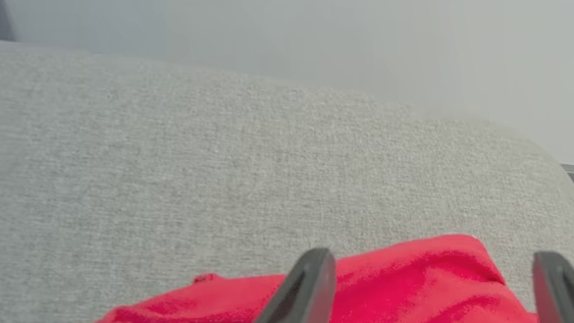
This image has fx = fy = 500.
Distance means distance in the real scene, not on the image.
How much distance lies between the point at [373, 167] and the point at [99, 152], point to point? My estimate is 149 mm.
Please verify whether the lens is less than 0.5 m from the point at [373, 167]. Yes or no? Yes
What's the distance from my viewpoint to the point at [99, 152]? 289 mm or so.
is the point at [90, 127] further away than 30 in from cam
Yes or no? No
